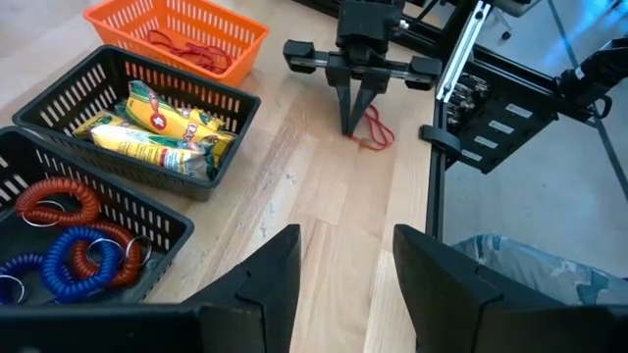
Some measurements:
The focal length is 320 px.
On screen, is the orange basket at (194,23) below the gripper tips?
No.
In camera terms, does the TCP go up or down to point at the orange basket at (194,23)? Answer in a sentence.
For the fingers to point right at the orange basket at (194,23), the wrist-cam view says move up.
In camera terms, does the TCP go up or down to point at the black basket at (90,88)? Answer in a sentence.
For the fingers to point right at the black basket at (90,88), the wrist-cam view says move up.
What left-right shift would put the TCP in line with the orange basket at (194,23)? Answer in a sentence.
The arm's lateral step to align the jaws with the orange basket at (194,23) is 0.16m left.
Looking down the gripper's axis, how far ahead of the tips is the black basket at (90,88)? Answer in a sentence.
The remaining forward travel before the fingers are even with the black basket at (90,88) is 0.20m.
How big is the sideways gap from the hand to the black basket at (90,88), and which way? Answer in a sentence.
Measured left/right from the fingertips, the black basket at (90,88) sits 0.21m left.
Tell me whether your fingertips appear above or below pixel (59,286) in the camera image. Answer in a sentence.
In the camera image, the fingertips are above pixel (59,286).
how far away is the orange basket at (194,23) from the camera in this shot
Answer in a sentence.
The orange basket at (194,23) is at a depth of 0.39m.
